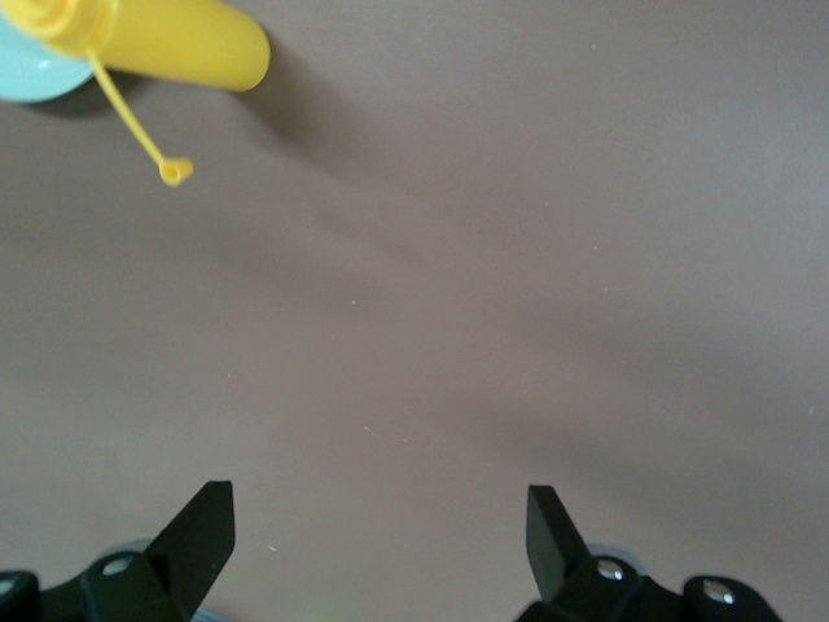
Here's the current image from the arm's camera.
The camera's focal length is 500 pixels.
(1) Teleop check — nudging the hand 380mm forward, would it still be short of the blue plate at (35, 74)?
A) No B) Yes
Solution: A) No
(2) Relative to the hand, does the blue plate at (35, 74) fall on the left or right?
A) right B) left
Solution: B) left
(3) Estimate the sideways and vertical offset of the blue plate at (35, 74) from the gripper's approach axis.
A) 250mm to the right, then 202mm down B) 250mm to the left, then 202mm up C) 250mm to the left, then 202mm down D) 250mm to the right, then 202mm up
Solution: B) 250mm to the left, then 202mm up
